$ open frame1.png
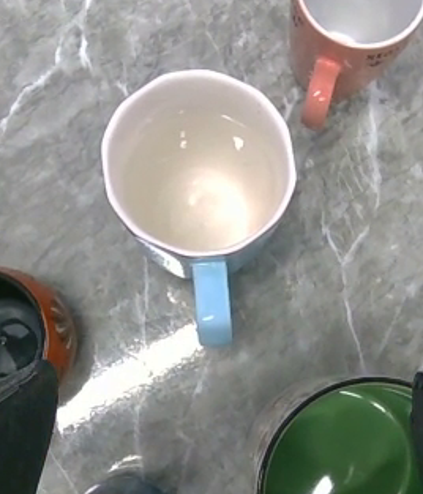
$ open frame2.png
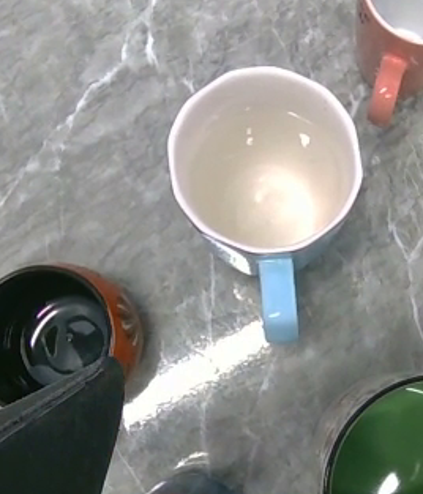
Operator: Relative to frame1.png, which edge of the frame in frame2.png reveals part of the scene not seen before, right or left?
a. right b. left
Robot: b.
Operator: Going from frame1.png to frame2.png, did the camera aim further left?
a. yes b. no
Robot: a.
